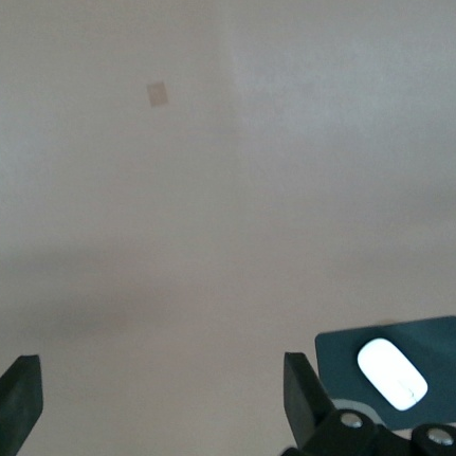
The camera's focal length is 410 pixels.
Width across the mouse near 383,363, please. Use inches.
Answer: 2 in
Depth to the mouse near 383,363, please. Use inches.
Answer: 22 in
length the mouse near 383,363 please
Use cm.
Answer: 11 cm
